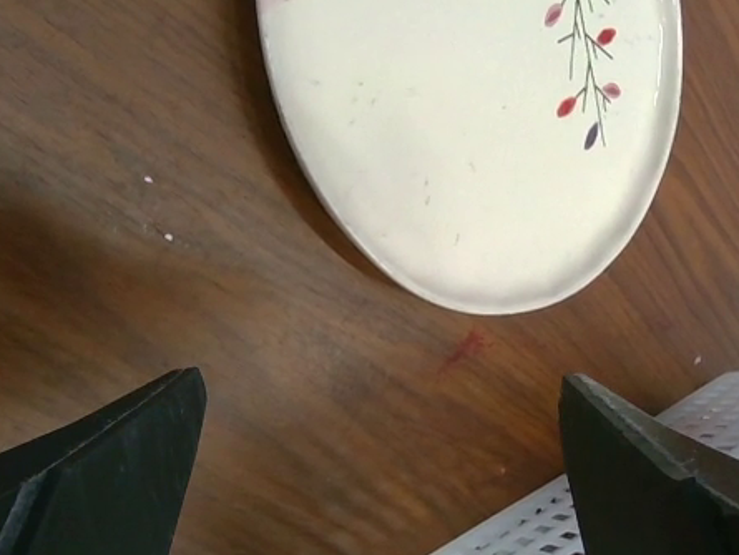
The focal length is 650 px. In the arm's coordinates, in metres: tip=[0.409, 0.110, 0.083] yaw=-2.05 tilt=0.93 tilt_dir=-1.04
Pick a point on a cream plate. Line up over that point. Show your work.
Cream plate: pixel (472, 35)
Going straight down, the gripper lands at: (257, 340)
Gap right in the image ≈ 0.079 m
Gap up in the image ≈ 0.104 m
Image right, in the arm's axes = (cos(yaw), sin(yaw)) = (cos(-2.05), sin(-2.05)) = (-0.461, -0.887)
Image up, in the arm's axes = (-sin(yaw), cos(yaw)) = (0.887, -0.461)
Move = gap right · image right + gap up · image up = 0.079 · (-0.461, -0.887) + 0.104 · (0.887, -0.461) = (0.056, -0.118) m
Goal = tip + move = (0.409, 0.110) + (0.056, -0.118) = (0.465, -0.008) m
Distance to move = √(0.056² + (-0.118)²) = 0.131 m
Already lined up (within 0.02 m)? 0.131 ≥ 0.02, so no
